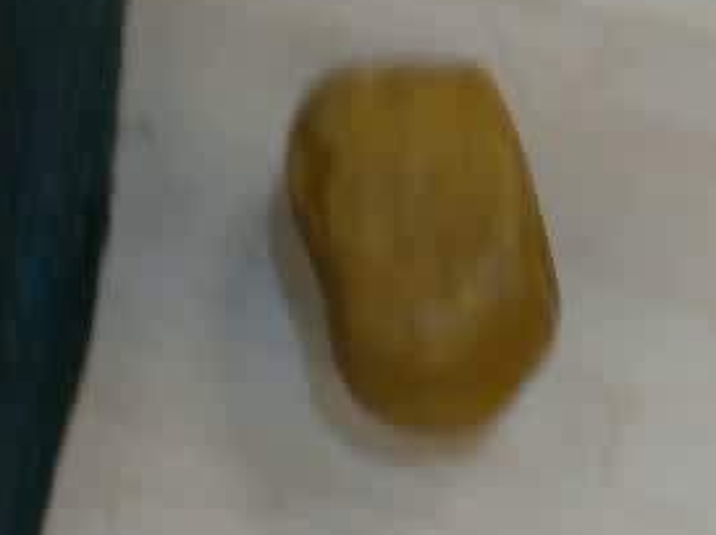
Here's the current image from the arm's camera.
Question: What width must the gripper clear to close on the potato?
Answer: Around 53 millimeters, I'd say.

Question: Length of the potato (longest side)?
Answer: Estimated 90 millimeters.

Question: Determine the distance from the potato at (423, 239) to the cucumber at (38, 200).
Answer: About 95 millimeters apart.

